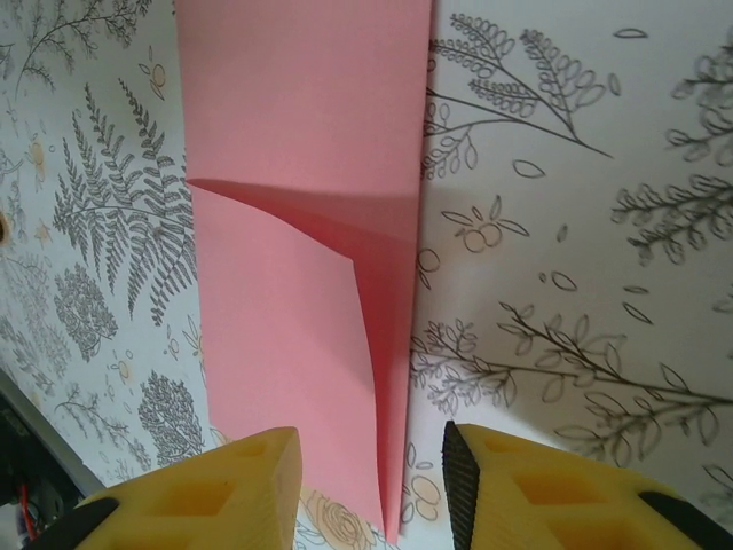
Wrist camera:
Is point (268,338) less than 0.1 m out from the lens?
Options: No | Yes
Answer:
No
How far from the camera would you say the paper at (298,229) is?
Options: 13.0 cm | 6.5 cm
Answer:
13.0 cm
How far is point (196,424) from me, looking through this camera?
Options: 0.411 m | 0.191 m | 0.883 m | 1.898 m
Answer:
0.191 m
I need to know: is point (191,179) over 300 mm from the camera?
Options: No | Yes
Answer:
No
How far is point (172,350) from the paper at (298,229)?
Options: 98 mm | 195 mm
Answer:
98 mm
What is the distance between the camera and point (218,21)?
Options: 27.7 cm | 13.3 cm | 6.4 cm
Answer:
13.3 cm
